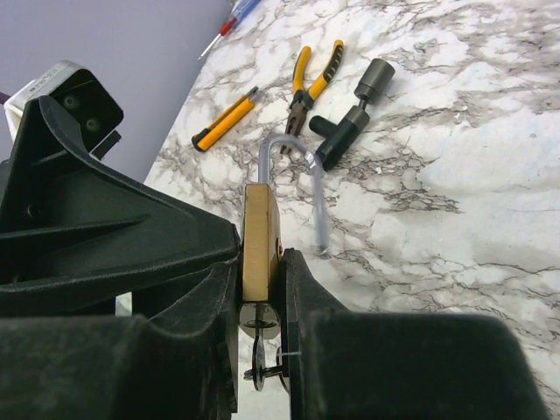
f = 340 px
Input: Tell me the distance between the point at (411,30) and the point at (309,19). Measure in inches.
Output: approx. 7.3 inches
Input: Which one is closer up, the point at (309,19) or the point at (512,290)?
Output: the point at (512,290)
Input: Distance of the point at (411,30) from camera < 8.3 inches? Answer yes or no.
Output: no
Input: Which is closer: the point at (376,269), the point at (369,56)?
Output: the point at (376,269)
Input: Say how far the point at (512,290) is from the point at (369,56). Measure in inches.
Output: approx. 11.9 inches
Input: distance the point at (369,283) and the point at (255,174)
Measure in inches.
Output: approx. 8.8 inches
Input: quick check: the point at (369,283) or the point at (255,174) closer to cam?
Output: the point at (369,283)
